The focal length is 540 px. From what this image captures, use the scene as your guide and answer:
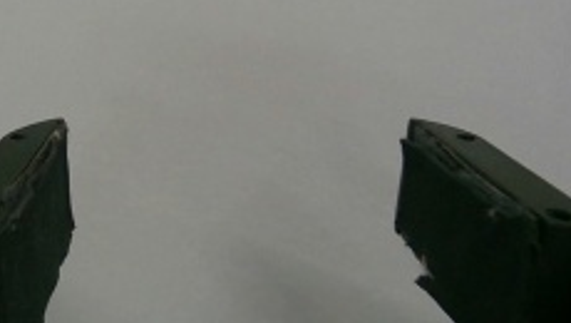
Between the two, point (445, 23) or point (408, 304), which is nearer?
point (408, 304)

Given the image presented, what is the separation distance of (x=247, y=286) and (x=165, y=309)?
21mm

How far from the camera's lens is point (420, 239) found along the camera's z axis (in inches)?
3.77

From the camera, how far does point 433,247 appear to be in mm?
93

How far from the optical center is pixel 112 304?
0.433ft

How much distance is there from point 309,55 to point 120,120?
0.211 feet

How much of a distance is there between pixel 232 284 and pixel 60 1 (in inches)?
4.71

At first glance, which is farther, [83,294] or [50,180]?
[83,294]

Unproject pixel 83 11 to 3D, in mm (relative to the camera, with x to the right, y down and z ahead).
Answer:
(-72, -54, 180)

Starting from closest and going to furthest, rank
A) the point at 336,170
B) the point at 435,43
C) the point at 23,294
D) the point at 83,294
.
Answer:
the point at 23,294
the point at 83,294
the point at 336,170
the point at 435,43

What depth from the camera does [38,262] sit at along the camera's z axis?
0.245 feet

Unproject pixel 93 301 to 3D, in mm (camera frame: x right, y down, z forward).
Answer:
(-48, 35, 132)

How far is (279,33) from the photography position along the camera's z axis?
181mm

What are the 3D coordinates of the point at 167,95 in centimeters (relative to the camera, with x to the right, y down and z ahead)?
(-3.7, -2.1, 16.5)

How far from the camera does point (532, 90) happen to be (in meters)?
0.178

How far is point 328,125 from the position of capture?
165 millimetres

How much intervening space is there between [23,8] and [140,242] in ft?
0.334

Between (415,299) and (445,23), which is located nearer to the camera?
(415,299)

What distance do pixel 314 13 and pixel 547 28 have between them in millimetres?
75

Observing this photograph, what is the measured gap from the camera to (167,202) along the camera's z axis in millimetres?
147

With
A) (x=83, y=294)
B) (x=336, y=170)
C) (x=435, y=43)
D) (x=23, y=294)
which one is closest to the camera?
(x=23, y=294)

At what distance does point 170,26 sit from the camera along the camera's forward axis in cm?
17.9

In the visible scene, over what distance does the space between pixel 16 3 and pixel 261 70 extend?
0.310 ft
